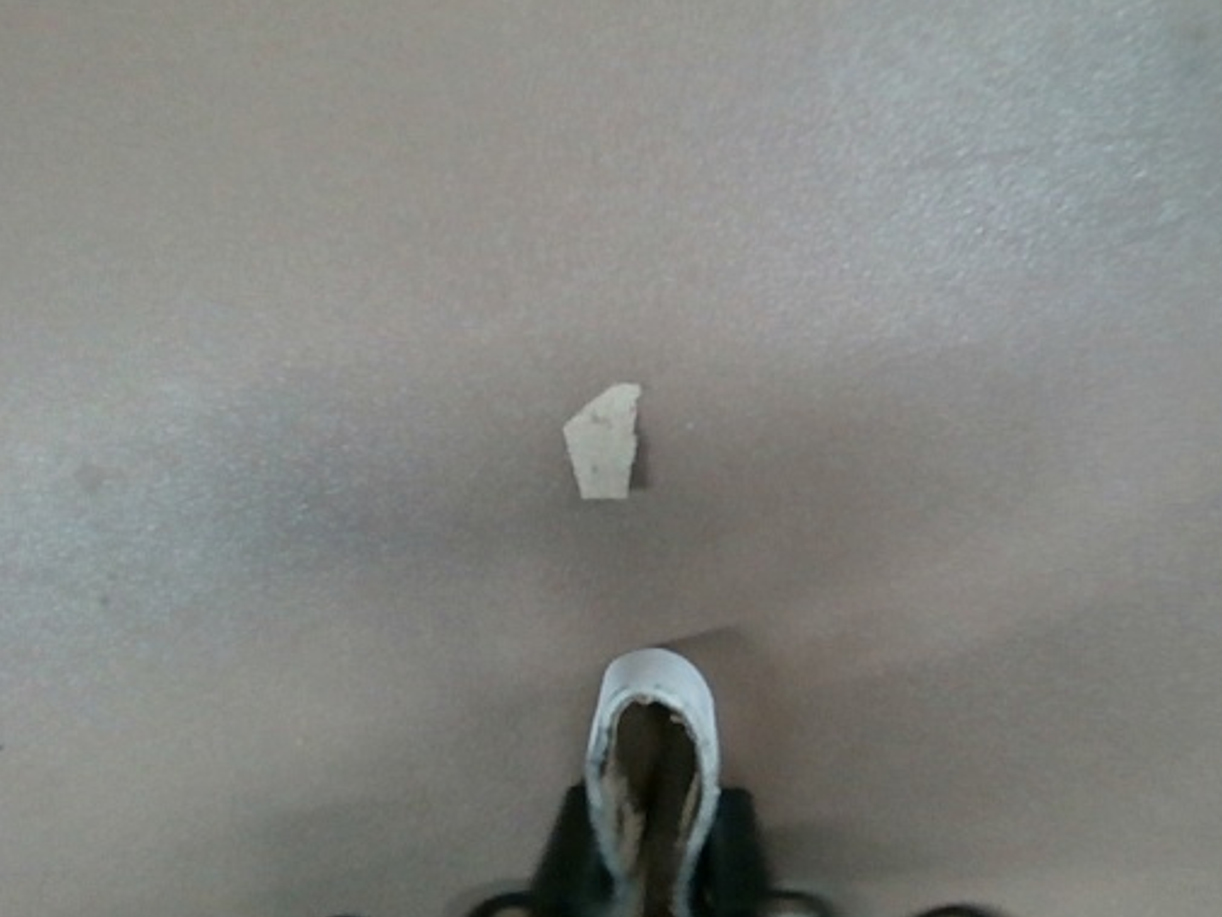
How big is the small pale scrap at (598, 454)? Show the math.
True span ≈ 1.6 cm
Opposite edges: (595, 500), (603, 394)
Span in pixels = √((603 - 595)² + (500 - 394)²) = 106 px
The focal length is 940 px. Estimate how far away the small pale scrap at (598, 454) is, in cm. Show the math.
Distance = focal length · true span / span in pixels = 940 · 1.6 / 106 = 14.2 cm
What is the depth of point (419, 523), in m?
0.148
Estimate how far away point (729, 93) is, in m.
0.134
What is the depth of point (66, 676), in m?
0.156
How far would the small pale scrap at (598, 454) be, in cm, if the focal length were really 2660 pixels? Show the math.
Distance = focal length · true span / span in pixels = 2660 · 1.6 / 106 = 40.2 cm
